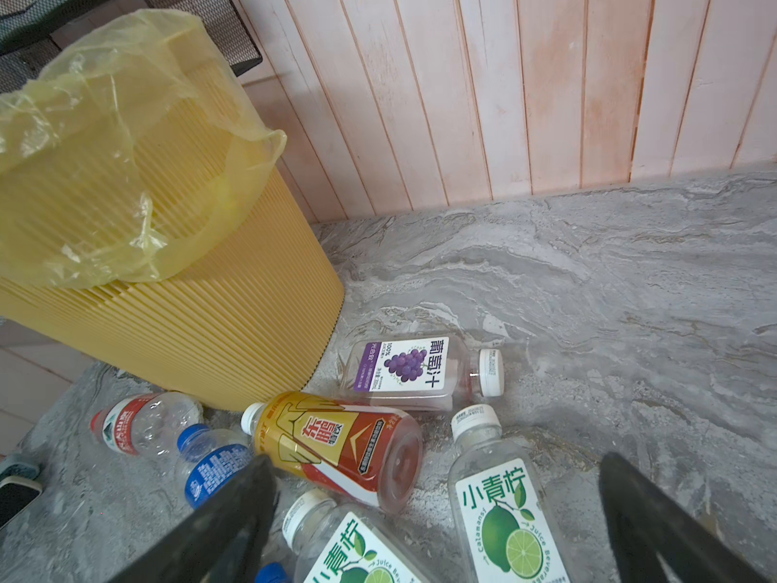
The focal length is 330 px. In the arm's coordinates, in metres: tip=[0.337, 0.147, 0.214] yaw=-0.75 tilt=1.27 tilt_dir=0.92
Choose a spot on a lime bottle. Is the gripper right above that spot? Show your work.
Lime bottle: at (502, 515)
Spot straight below the gripper: (510, 558)
Offset right in the image: about -0.001 m
Offset up in the image: about 0.021 m
Image right, in the arm's axes = (cos(yaw), sin(yaw)) = (cos(-0.75), sin(-0.75)) = (0.732, -0.682)
Image up, in the arm's axes = (-sin(yaw), cos(yaw)) = (0.682, 0.732)
Move = offset right * image right + offset up * image up = -0.001 * (0.732, -0.682) + 0.021 * (0.682, 0.732) = (0.014, 0.016) m
Goal = tip + move = (0.337, 0.147) + (0.014, 0.016) = (0.351, 0.163) m
Distance to move = sqrt(0.014^2 + 0.016^2) = 0.021 m
Lined up (within 0.02 m)? 0.021 >= 0.02, so no
